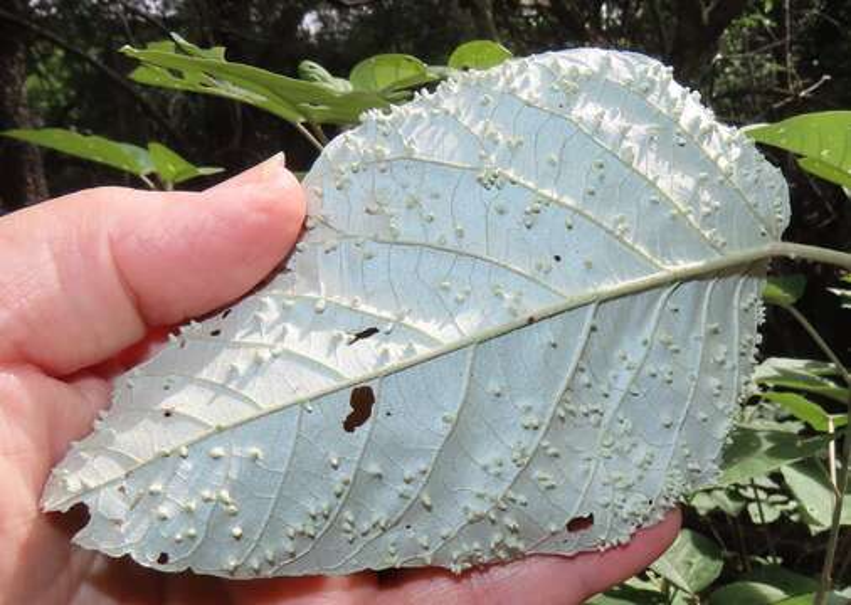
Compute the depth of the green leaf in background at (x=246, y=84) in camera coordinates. 29.2 centimeters
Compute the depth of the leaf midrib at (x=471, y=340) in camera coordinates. 26.0 centimeters
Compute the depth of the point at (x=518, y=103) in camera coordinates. 26.8 centimeters
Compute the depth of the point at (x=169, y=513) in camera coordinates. 25.2 centimeters
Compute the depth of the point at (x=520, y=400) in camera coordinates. 26.4 centimeters
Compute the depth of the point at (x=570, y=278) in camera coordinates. 26.5 centimeters
